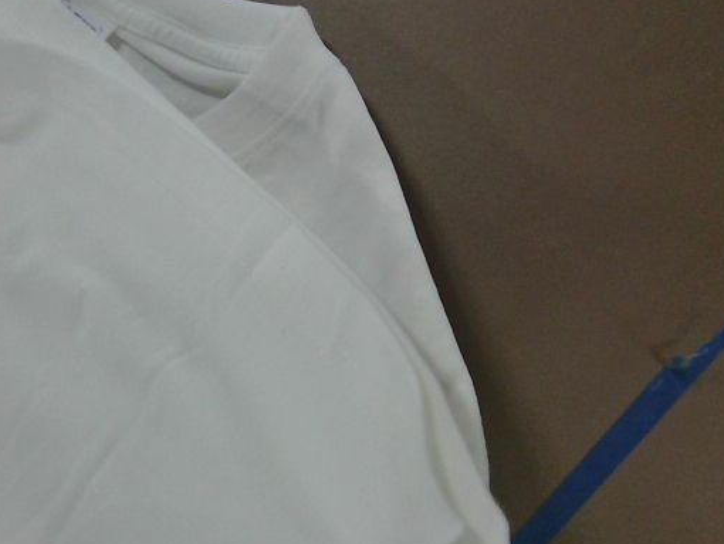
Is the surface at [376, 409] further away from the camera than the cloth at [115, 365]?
Nope.
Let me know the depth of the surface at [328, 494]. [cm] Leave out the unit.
20.8
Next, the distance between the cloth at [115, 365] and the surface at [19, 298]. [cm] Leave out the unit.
5.2
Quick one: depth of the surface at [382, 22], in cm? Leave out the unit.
24.2
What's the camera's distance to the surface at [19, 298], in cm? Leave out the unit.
26.7
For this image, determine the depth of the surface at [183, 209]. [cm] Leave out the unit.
24.5
